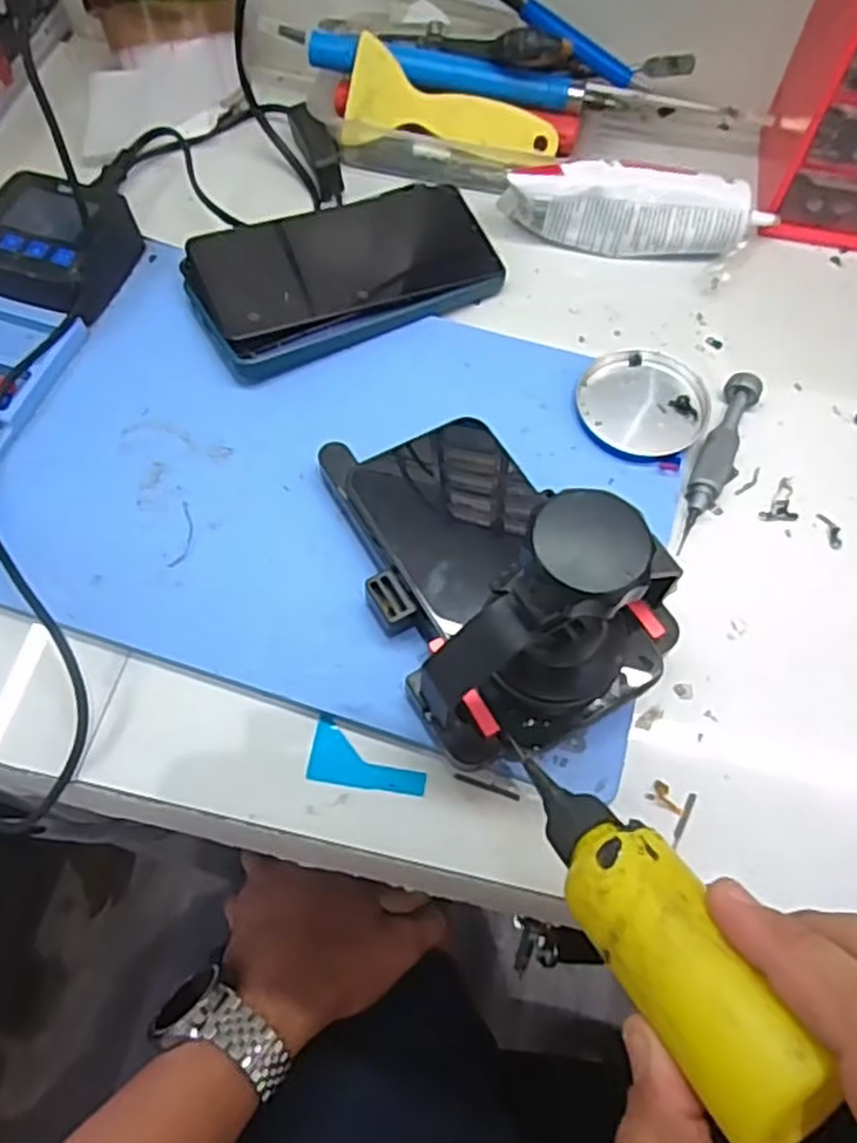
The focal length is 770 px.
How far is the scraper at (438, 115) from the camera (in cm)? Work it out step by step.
Opposite edges: (343, 116), (559, 139)
Physical size parallel to the image plane ≈ 12.7 cm
Apparent size = √((559 − 343)² + (139 − 116)²) = 217 px
Depth = focal length × physical size / apparent size = 770 × 12.7 / 217 = 45.1 cm
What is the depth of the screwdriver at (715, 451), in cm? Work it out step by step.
Opposite edges: (741, 372), (680, 552)
Physical size parallel to the image plane ≈ 9.3 cm
Apparent size = √((741 − 680)² + (552 − 372)²) = 190 px
Depth = focal length × physical size / apparent size = 770 × 9.3 / 190 = 37.7 cm
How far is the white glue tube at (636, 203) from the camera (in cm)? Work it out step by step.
Opposite edges: (504, 191), (773, 225)
Physical size parallel to the image plane ≈ 15.3 cm
Apparent size = √((773 − 504)² + (225 − 191)²) = 271 px
Depth = focal length × physical size / apparent size = 770 × 15.3 / 271 = 43.5 cm
